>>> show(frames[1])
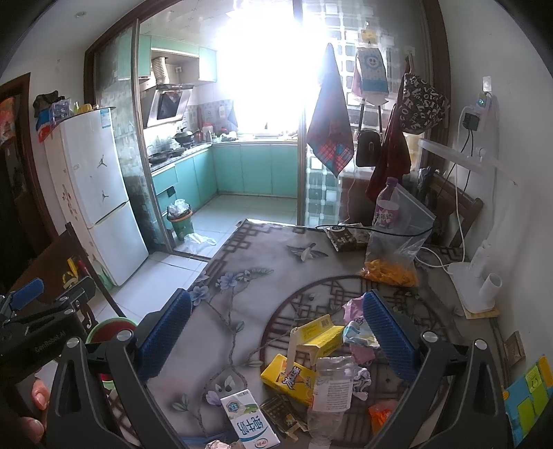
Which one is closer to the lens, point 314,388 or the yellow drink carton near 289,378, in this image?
point 314,388
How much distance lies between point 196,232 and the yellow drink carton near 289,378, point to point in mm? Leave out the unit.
2077
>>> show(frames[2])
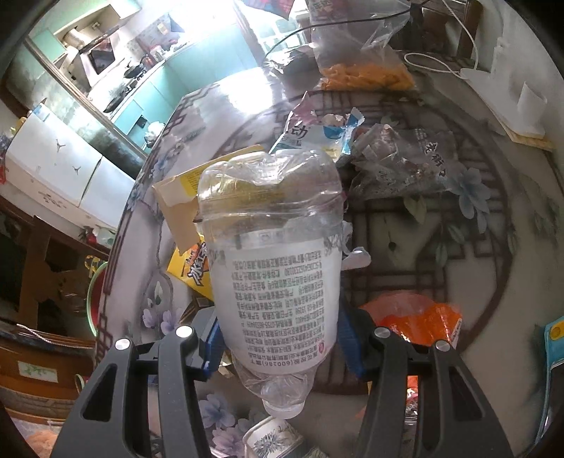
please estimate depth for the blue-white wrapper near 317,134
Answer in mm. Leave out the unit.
200
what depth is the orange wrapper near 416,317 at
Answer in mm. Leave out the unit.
136
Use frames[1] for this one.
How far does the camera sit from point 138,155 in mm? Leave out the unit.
1377
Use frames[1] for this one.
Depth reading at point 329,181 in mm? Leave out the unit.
1163
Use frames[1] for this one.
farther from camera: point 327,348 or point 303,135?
point 303,135
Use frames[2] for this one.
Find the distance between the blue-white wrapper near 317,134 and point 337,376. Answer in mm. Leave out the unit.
233
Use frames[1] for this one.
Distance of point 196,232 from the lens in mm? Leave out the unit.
2156
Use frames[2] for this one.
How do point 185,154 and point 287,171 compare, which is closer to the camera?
point 287,171
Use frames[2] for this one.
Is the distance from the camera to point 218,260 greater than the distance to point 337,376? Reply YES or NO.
NO
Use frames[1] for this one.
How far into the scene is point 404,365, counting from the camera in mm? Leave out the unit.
62
